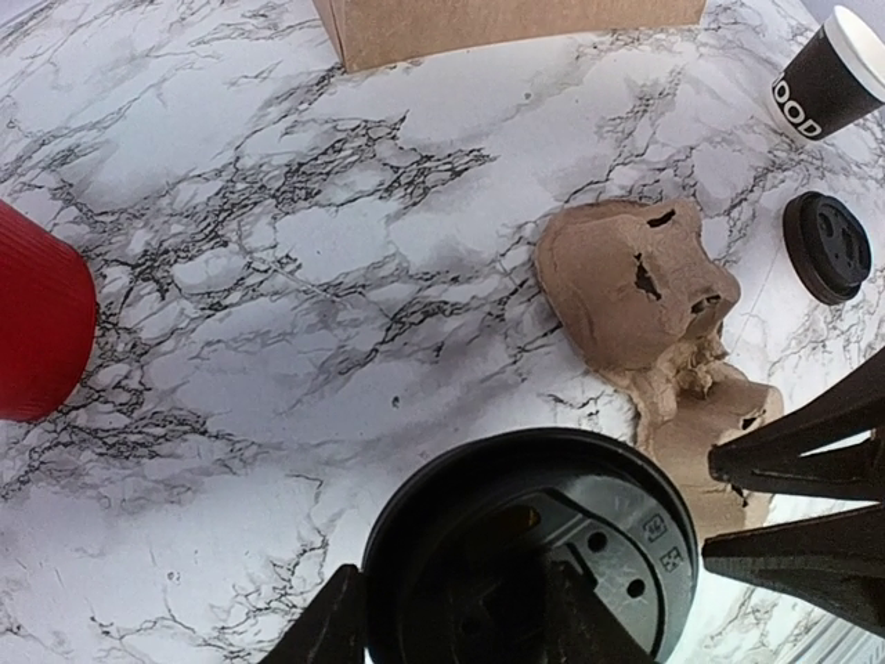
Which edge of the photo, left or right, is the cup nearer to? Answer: right
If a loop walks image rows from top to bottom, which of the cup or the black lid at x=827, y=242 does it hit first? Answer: the cup
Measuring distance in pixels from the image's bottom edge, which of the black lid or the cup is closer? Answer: the black lid
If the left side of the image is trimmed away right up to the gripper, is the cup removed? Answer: no
